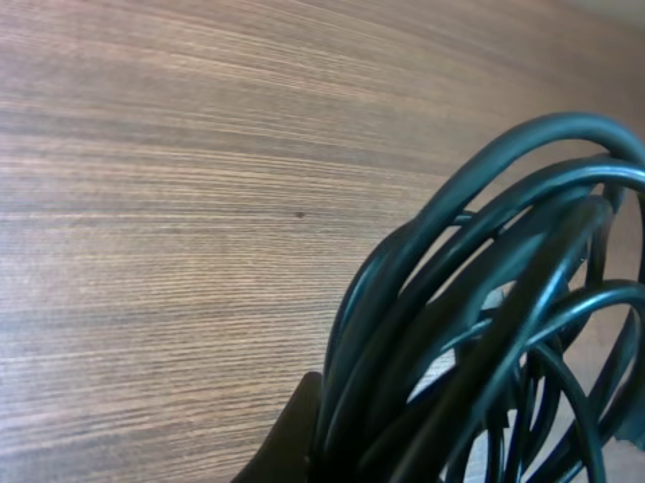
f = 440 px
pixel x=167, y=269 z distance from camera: 23.8 centimeters
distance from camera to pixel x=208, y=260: 24.7 centimeters
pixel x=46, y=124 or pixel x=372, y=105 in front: pixel x=46, y=124
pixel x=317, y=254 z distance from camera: 27.4 centimeters
